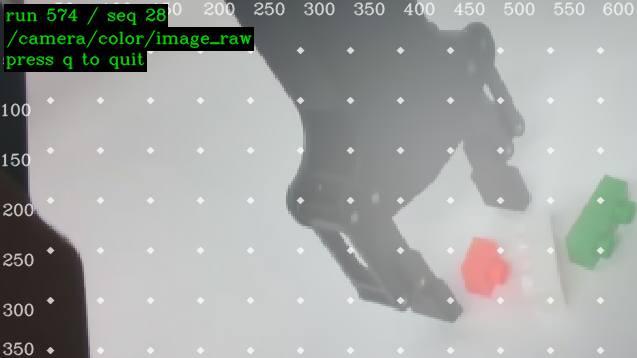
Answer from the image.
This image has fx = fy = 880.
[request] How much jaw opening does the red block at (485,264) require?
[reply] Roughly 18mm.
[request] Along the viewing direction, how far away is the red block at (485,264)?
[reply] It's 316mm away.
